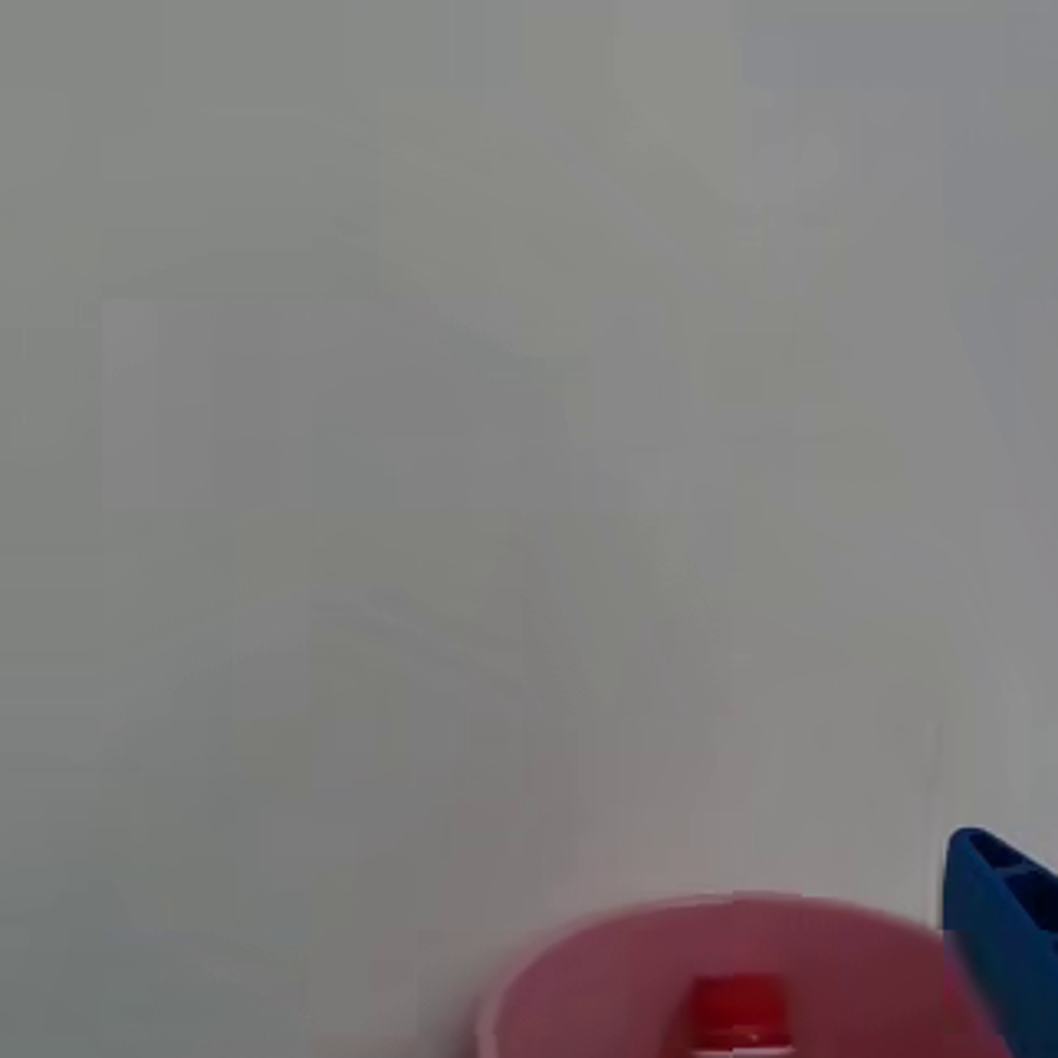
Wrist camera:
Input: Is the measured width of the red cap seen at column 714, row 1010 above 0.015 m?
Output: Yes
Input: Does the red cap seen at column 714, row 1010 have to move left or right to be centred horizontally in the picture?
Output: left
